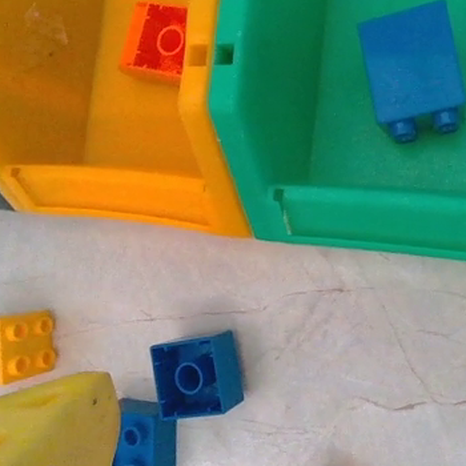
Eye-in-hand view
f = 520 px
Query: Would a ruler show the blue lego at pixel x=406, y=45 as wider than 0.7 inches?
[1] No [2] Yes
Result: [2]
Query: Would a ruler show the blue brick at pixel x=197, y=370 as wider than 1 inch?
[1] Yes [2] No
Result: [1]
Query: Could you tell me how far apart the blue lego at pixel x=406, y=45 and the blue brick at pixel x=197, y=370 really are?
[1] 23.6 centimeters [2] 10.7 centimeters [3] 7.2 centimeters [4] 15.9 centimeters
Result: [4]
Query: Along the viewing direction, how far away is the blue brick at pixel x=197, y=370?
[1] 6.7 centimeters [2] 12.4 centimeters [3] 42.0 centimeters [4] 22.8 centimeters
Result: [4]
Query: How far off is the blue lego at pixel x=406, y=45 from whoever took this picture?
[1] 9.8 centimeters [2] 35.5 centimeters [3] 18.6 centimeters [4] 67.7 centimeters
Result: [3]
